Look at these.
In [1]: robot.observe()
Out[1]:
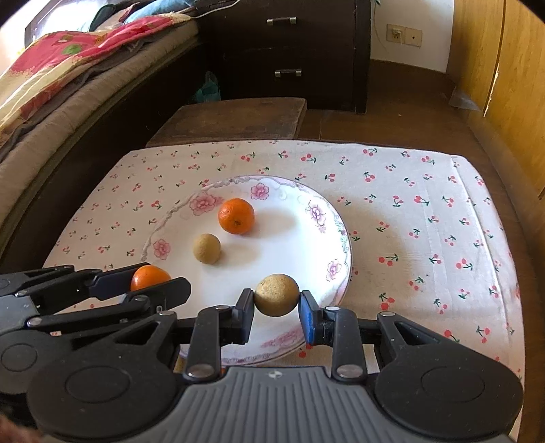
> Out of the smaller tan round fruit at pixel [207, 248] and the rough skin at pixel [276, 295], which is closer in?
The rough skin.
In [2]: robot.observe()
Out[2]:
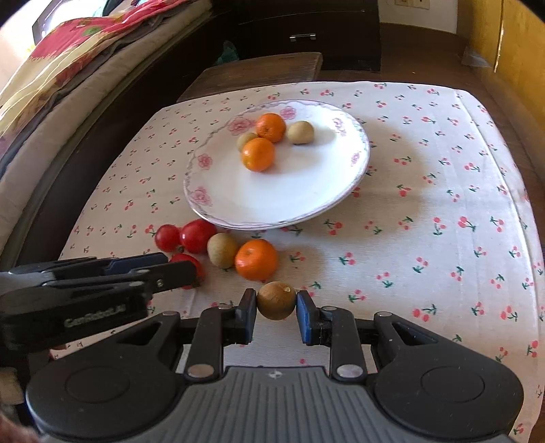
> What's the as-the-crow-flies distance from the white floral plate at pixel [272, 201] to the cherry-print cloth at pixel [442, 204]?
16.1 centimeters.
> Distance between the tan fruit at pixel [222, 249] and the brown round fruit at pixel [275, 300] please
8.7 centimeters.
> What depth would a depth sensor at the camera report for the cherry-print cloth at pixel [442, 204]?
19.4 centimeters.
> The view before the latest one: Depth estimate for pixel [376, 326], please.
8.6 centimeters.
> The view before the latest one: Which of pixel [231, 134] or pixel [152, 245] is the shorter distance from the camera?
Pixel [152, 245].
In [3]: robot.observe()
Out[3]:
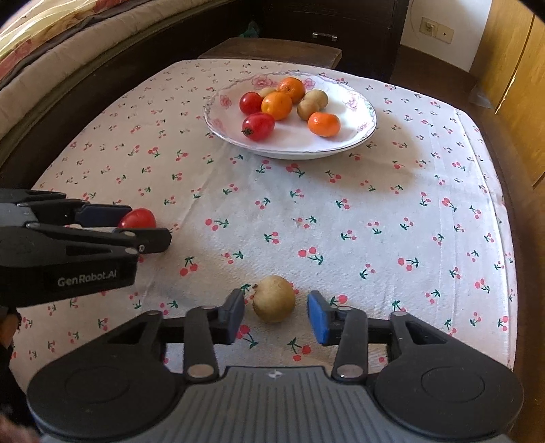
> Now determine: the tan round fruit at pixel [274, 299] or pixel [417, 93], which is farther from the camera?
Pixel [417, 93].
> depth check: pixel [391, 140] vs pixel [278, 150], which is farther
Pixel [391, 140].
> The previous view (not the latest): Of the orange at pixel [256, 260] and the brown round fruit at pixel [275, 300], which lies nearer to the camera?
The brown round fruit.
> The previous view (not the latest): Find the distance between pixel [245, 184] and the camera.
25.6 centimeters.
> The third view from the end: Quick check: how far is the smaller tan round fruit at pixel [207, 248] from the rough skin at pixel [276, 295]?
10.9 centimeters.
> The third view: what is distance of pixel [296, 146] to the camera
24.4 centimeters.
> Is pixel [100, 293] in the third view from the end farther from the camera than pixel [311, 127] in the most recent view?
No.
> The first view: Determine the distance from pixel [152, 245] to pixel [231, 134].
23.2 centimeters.
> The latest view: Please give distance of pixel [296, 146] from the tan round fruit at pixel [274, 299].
16.7 centimeters.
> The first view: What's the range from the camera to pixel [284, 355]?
14.9 centimeters.
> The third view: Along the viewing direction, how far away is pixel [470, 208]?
20.9 centimeters.
